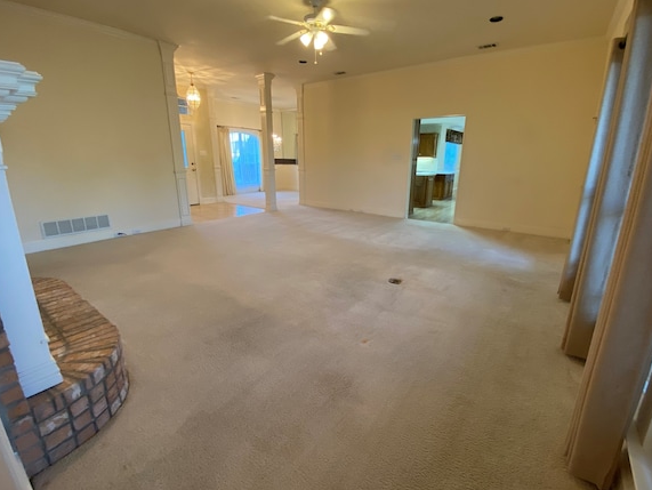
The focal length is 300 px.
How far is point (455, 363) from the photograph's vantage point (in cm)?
189

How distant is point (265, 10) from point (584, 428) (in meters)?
4.43

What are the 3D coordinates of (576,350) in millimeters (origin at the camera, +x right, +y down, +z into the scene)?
(1616, 674, 1915)

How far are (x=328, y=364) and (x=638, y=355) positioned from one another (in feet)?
4.66

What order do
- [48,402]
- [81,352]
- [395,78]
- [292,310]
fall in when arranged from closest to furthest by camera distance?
[48,402] < [81,352] < [292,310] < [395,78]

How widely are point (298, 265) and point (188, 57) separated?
442 cm

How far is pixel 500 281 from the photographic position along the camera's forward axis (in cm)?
308

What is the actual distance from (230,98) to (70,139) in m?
5.64

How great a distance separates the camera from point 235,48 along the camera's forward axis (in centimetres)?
470

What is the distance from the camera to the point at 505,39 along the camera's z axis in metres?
4.07

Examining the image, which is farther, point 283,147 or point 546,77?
point 283,147

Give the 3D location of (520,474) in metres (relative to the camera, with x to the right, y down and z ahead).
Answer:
(0.80, 0.93, 1.24)

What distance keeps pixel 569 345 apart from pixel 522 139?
3965mm

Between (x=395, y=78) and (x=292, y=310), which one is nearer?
(x=292, y=310)

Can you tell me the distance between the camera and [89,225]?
446cm

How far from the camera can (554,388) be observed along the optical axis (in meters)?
1.68

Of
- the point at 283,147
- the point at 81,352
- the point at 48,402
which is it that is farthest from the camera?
the point at 283,147

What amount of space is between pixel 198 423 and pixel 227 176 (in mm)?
8773

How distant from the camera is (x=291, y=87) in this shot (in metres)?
7.44

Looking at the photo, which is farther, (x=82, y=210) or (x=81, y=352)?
(x=82, y=210)

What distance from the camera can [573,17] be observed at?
3.37 m

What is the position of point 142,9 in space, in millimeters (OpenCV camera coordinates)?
(-2157, -2777, 3557)

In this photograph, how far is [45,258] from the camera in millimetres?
3798
